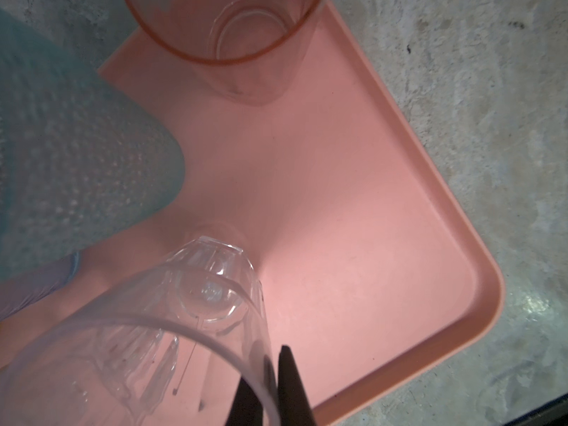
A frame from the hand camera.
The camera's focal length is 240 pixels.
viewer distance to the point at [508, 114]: 16.0 cm
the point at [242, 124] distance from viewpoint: 16.0 cm
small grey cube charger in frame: False
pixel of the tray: [373, 221]
